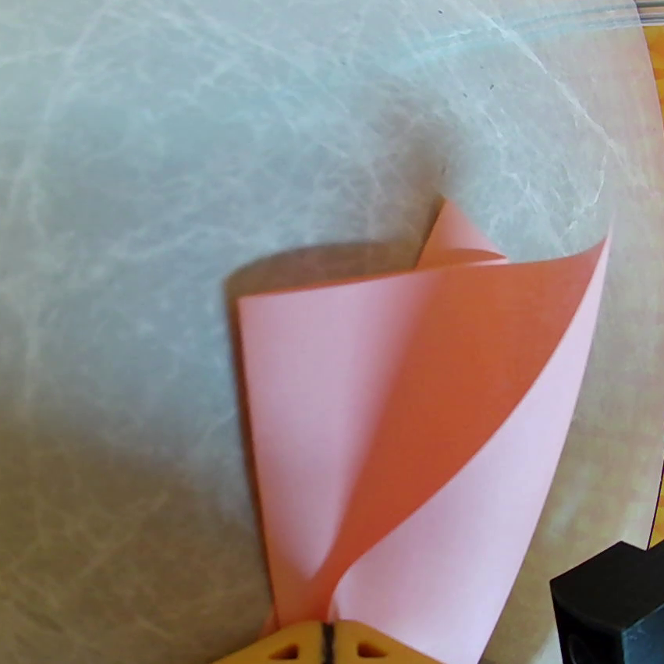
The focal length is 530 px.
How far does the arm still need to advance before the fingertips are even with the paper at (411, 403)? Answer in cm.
1.7 centimetres.
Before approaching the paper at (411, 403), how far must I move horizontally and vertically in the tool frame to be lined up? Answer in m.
Move the gripper 0.023 metres right and 0.037 metres up.
